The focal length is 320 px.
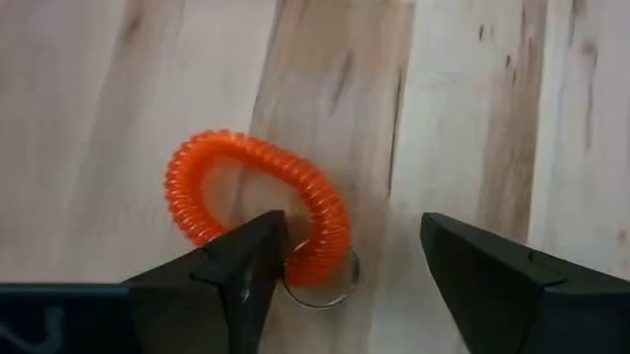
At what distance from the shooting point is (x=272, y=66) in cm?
12.2

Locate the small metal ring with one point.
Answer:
[325, 290]

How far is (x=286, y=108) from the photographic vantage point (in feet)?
0.39

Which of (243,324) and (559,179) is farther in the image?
(559,179)

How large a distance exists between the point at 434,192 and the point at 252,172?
0.215ft

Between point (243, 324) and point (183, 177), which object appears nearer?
point (243, 324)

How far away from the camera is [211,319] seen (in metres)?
0.06

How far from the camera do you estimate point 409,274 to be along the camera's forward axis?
0.370ft

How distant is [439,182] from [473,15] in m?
0.07

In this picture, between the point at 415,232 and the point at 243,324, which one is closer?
the point at 243,324

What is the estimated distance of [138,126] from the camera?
117mm

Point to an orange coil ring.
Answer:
[256, 187]

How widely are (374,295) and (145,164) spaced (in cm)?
9.5

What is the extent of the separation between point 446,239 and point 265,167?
0.06m

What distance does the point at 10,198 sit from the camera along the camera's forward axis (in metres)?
0.11

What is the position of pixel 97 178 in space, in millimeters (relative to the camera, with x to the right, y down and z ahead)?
(-79, 0, 114)

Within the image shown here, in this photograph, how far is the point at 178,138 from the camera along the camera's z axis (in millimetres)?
117

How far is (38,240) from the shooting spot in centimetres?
11.0

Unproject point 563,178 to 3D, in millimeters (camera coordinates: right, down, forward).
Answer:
(87, 0, 111)
